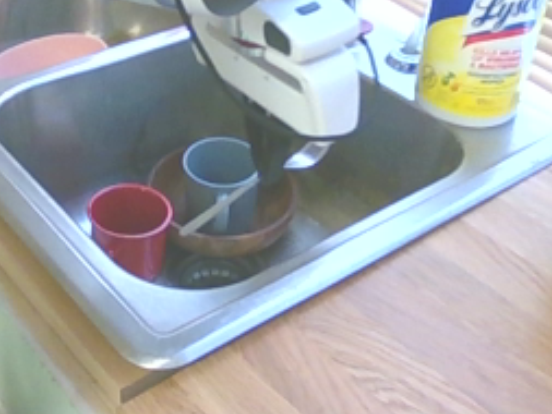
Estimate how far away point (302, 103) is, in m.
0.705
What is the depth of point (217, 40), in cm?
79.2
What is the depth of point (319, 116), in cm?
68.4
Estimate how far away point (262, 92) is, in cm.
75.5
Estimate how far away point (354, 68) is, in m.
0.683
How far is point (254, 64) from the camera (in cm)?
74.9
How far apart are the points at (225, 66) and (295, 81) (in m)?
0.106
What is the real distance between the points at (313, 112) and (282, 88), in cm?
4.2
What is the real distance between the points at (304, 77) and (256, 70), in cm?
8.3
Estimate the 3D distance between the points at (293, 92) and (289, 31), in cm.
6.5
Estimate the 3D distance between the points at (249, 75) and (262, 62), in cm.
2.7
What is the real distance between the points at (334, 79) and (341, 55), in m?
0.021
